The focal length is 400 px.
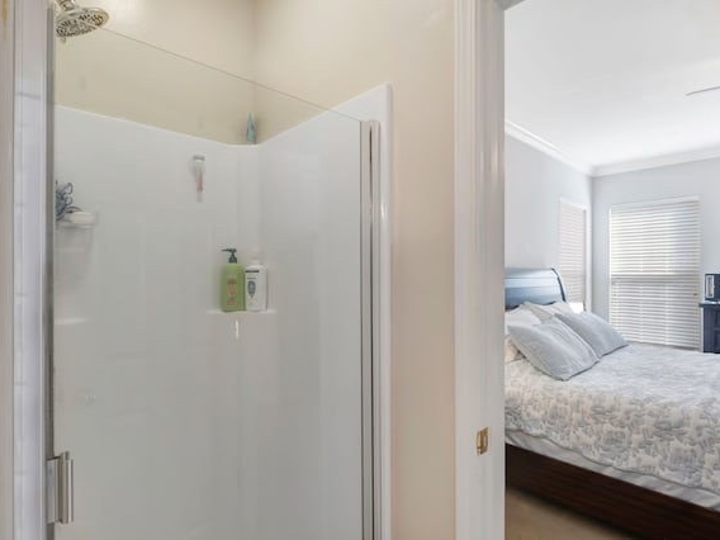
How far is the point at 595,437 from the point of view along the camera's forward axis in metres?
2.09

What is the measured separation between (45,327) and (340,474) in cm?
98

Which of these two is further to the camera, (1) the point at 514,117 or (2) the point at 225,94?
(1) the point at 514,117

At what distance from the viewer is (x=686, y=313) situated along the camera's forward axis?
14.2 ft

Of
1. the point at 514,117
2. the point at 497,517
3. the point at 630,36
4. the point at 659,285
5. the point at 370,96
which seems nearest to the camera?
the point at 497,517

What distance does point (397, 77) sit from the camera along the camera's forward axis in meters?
1.16

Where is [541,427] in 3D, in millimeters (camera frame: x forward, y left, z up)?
(2259, -1020, -883)

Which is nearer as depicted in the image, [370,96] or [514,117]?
[370,96]

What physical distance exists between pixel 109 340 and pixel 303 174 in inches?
35.6

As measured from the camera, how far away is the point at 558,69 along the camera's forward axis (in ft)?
8.19

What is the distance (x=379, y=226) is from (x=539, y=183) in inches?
128

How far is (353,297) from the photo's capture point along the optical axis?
50.5 inches

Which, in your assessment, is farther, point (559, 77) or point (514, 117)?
point (514, 117)

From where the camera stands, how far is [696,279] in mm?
4268

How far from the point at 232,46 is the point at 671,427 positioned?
2726mm

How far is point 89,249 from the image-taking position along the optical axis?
52.6 inches

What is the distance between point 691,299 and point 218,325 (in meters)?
4.87

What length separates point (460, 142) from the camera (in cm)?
98

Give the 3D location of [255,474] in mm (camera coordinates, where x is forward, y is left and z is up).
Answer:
(1695, 440, -862)

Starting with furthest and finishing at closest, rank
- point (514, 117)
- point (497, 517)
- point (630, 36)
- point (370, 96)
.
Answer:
point (514, 117) → point (630, 36) → point (370, 96) → point (497, 517)

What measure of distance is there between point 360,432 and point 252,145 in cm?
130

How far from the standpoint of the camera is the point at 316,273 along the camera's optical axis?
1.44m

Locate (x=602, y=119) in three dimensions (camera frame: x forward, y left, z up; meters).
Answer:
(3.35, -2.02, 1.25)
